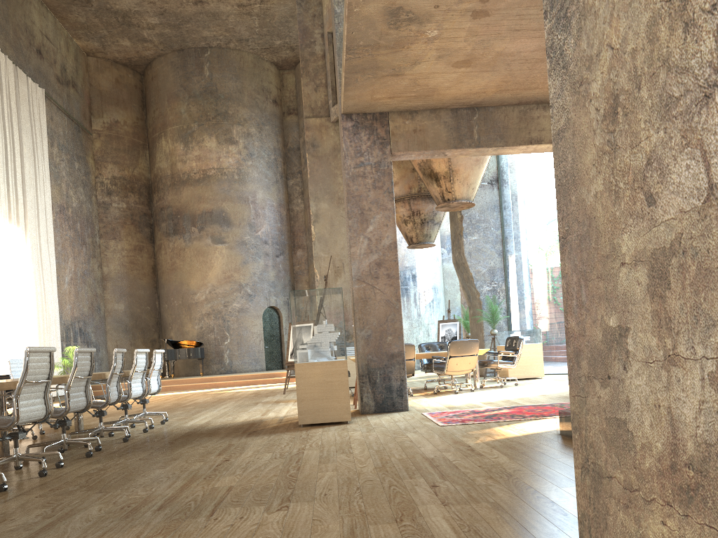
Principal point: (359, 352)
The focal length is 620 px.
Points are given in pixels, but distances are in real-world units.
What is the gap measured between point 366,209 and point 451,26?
8.20 ft

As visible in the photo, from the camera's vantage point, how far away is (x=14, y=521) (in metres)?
3.41

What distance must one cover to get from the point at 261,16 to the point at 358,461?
18993mm

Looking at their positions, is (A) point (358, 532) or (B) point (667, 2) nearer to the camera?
(B) point (667, 2)

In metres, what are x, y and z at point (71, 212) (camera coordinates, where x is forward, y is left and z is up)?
(18.89, 8.82, 4.28)

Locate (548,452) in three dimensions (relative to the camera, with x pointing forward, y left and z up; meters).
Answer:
(4.37, -1.35, -0.71)

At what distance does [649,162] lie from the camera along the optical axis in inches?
36.7

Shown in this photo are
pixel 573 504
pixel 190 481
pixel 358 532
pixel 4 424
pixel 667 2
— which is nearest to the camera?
pixel 667 2

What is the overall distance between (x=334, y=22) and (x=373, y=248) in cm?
295

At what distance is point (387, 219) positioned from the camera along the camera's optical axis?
311 inches

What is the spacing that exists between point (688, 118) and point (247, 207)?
2155 centimetres

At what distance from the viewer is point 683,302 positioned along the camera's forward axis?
2.85ft

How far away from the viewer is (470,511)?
298 cm

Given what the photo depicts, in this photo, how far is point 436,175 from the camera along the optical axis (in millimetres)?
12323

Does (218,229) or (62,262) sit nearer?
(62,262)

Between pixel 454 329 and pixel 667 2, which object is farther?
pixel 454 329

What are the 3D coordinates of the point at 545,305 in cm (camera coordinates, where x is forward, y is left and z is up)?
(3135, -951, 237)

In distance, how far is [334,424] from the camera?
7.02 meters

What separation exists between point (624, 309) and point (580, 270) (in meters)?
0.19

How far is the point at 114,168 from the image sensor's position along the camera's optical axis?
21.5 metres

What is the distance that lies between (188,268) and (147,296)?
7.36ft

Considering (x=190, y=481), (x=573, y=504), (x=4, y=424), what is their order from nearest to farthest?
(x=573, y=504)
(x=190, y=481)
(x=4, y=424)

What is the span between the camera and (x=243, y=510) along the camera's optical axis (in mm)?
3314
